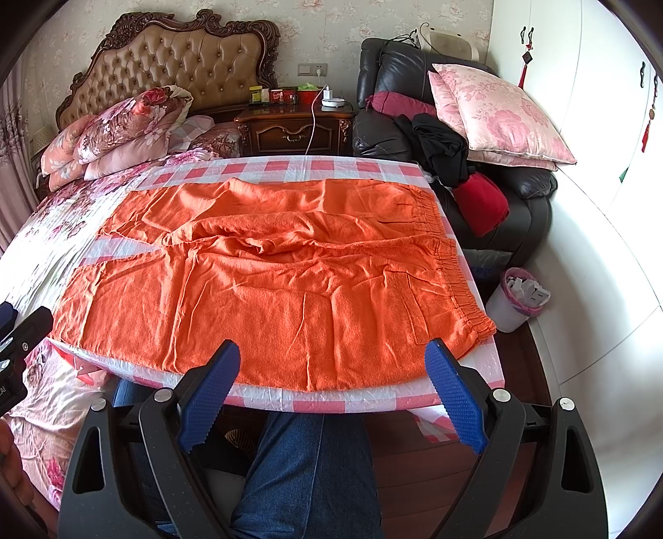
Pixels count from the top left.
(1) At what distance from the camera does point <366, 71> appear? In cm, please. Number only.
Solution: 100.6
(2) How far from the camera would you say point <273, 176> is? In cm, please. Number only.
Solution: 55.7
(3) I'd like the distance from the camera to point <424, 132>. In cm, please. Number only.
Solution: 78.9
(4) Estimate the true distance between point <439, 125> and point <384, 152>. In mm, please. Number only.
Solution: 283
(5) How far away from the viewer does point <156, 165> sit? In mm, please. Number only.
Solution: 944
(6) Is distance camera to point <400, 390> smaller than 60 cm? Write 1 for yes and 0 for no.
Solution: 1
